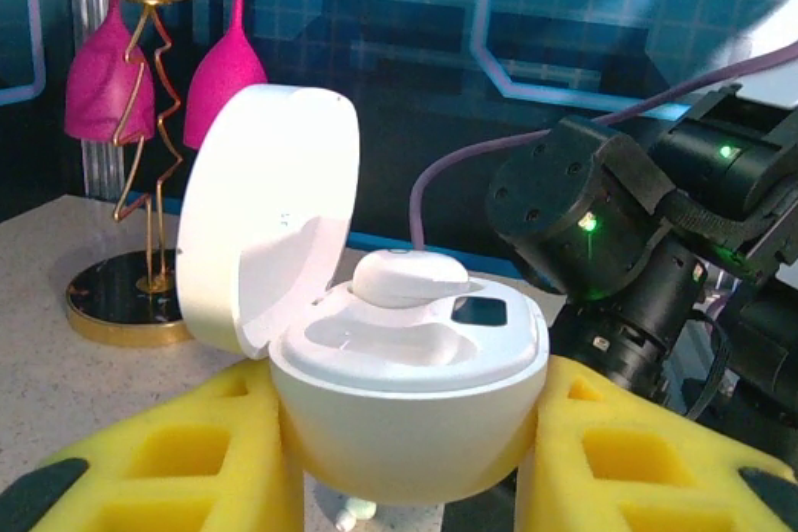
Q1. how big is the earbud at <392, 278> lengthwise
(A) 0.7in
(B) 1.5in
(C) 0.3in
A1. A

